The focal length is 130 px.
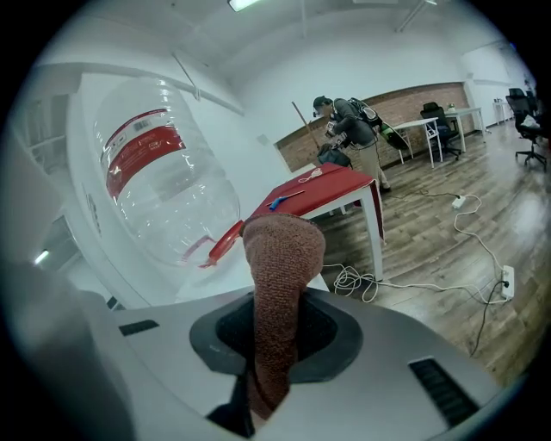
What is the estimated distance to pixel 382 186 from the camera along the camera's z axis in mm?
1606

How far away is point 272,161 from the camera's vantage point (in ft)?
7.227

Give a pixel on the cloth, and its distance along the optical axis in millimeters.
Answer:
(282, 258), 85 millimeters

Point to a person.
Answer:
(344, 130)

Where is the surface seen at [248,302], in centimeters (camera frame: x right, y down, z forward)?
(-2.0, 5.3, 7.5)

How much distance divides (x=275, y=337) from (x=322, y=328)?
0.035 meters

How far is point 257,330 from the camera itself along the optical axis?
0.075m

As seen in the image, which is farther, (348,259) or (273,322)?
(348,259)

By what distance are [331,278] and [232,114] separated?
2.422 metres

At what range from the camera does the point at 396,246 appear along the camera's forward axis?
90.7 centimetres

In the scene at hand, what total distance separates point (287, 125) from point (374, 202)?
2.163 m

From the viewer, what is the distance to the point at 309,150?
2264mm

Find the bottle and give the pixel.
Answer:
(159, 189)

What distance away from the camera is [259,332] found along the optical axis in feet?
0.245

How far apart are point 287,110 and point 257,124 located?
0.568m

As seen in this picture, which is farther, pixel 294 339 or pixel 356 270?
pixel 356 270

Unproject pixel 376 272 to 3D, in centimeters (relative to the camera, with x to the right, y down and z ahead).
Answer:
(68.6, 35.8, 75.2)

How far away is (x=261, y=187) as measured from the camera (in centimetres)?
143.6

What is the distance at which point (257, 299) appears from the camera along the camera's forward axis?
7.8cm

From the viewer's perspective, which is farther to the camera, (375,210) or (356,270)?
(356,270)
